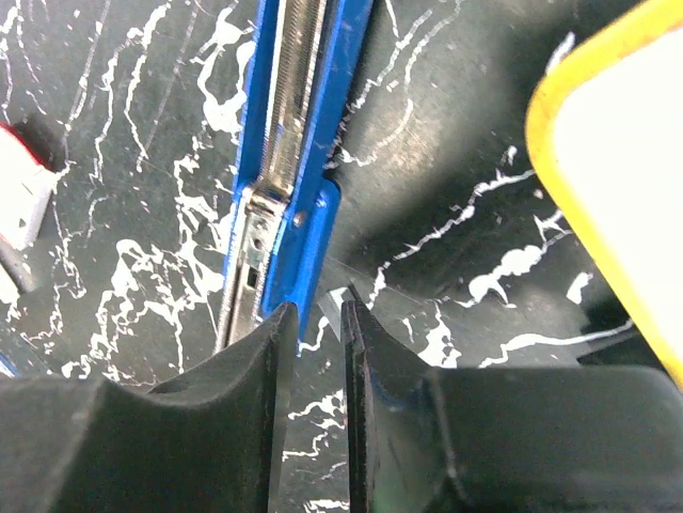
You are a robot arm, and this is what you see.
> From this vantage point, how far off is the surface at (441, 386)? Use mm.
40
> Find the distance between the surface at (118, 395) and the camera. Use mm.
37
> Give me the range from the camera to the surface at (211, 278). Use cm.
20.9
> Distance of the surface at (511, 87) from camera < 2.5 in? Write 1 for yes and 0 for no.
0
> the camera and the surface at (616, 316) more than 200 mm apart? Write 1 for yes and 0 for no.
0
